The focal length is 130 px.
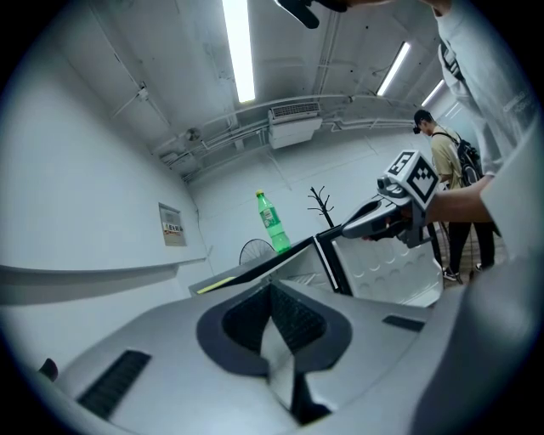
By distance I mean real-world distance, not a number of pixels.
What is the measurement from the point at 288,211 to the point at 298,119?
157.8cm

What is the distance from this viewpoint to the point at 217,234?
2.012m

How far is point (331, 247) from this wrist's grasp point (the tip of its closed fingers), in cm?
36.0

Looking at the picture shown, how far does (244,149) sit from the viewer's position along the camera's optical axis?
2.268m

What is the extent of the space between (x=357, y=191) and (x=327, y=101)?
6.276ft

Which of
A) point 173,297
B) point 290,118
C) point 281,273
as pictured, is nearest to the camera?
point 281,273

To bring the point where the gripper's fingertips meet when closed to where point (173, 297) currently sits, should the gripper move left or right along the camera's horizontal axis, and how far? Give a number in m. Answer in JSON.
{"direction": "left", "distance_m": 1.043}

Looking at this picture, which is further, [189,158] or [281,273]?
[189,158]

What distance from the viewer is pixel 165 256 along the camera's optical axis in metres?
1.043

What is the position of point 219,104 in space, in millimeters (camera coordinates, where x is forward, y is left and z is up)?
(1347, 707, 1515)

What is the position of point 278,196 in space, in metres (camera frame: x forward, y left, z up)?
(2.187, -0.112, 0.337)

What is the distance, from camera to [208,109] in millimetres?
1338

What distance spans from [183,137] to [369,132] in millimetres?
4273

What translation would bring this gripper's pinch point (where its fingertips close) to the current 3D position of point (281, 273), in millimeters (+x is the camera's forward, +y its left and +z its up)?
(451, -38, -214)

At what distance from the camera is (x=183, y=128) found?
131.6 cm

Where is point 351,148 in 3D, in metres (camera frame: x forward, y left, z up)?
(2.478, -1.831, 1.569)

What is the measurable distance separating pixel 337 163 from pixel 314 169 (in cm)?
58.3

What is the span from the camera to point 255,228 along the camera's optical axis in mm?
2055

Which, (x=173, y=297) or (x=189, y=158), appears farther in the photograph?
(x=189, y=158)

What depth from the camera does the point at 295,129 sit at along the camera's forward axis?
1927mm

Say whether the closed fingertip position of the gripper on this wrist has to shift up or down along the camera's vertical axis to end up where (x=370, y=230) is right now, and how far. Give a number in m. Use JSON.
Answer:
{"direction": "up", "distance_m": 0.030}

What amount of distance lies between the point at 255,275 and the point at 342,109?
137.39 inches

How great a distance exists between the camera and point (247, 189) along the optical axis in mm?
2194

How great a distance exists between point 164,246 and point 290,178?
2.116 metres

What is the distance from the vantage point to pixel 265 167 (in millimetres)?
2290

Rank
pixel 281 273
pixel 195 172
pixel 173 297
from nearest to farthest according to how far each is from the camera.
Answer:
pixel 281 273 < pixel 173 297 < pixel 195 172

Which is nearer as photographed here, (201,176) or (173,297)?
(173,297)
